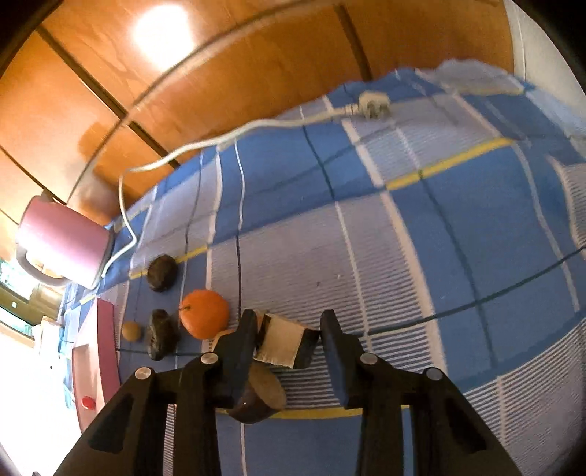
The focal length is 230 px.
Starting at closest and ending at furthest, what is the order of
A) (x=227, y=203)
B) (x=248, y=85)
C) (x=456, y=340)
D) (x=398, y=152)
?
(x=456, y=340) < (x=398, y=152) < (x=227, y=203) < (x=248, y=85)

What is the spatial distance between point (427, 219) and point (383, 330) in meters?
0.085

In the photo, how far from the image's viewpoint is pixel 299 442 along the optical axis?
0.352 ft

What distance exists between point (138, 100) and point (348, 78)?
0.353 meters

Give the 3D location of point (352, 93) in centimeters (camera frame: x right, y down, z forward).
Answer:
(9.4, -23.5, 25.5)

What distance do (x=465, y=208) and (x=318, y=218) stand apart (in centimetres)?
12.1

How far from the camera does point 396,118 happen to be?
6.76 inches

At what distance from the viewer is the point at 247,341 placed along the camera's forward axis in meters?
0.091

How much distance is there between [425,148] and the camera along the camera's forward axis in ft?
0.471

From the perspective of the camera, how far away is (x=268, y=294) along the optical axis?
6.74 inches

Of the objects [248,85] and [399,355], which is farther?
[248,85]

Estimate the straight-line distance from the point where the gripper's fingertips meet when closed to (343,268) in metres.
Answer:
0.052

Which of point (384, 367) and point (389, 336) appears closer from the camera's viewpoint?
point (384, 367)

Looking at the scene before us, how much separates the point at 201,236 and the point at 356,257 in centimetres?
16.9

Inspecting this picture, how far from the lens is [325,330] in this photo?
0.100 metres

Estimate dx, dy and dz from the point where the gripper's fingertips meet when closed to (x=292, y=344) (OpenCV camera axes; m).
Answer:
(0.001, 0.009, -0.020)

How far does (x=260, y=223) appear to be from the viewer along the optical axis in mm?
208

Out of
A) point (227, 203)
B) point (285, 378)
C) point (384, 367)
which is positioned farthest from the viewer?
point (227, 203)

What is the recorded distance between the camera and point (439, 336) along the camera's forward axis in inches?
4.13

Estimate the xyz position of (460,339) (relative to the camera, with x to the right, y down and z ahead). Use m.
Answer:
(0.102, 0.050, 0.097)

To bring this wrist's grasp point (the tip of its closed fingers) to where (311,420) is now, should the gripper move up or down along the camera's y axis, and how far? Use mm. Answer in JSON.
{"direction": "down", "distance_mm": 67}

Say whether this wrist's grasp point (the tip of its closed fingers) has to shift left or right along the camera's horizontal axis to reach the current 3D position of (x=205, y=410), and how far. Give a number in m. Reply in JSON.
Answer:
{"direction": "left", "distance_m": 0.025}

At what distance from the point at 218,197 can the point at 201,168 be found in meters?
0.092

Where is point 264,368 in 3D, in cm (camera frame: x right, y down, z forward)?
(-1.5, 7.3, 13.3)

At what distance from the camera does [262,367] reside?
131 mm

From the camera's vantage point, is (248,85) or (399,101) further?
(248,85)

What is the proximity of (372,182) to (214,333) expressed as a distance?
178 mm
